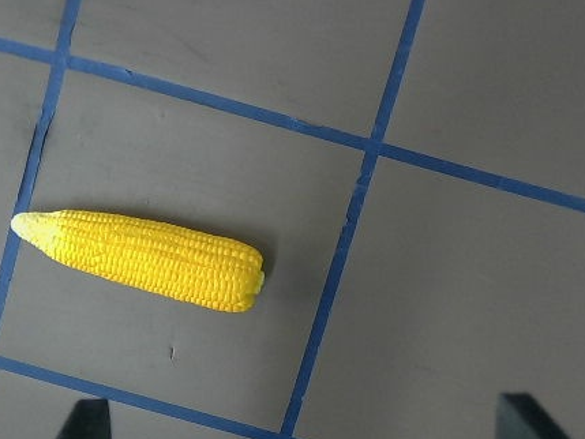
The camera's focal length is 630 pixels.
depth to pixel (74,25) = 17.5 in
pixel (265,292) z-depth = 19.1 in
pixel (326,269) observed depth = 19.0 in
pixel (265,292) distance from pixel (326,269) = 2.0 in
pixel (351,18) depth from viewpoint = 17.9 in
